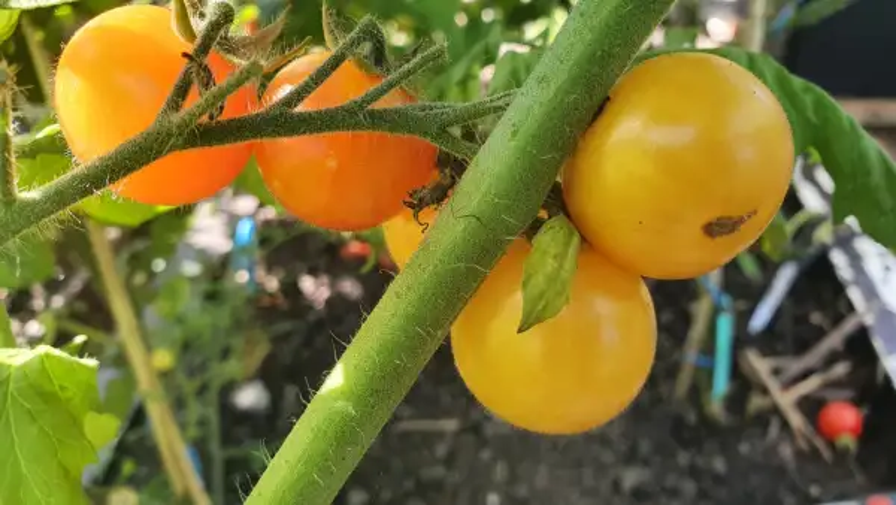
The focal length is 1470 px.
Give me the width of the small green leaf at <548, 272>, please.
0.6 cm
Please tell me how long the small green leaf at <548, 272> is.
1.5 cm
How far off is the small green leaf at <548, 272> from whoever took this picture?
18.5 cm
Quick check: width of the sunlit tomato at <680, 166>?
3.0 cm
